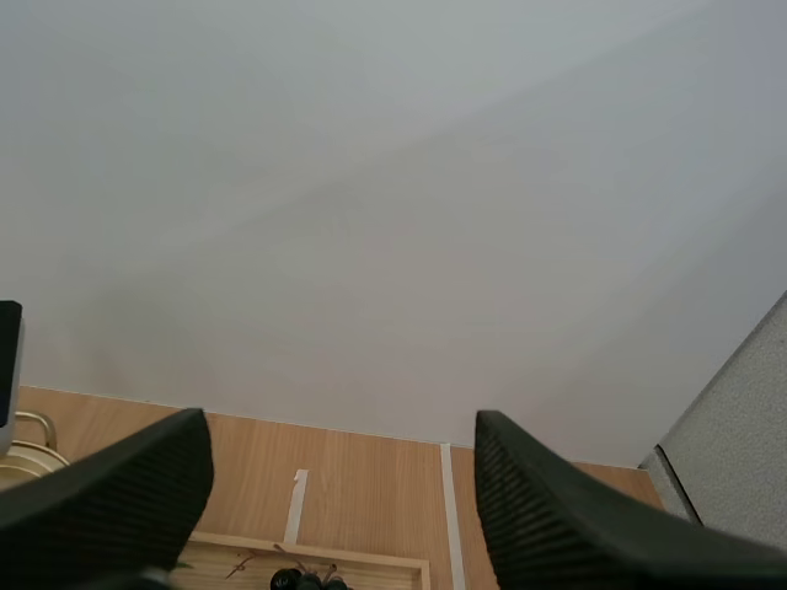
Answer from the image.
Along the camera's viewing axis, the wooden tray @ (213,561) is 41.4 cm out.
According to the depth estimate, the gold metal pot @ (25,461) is 38.7 cm from the camera.
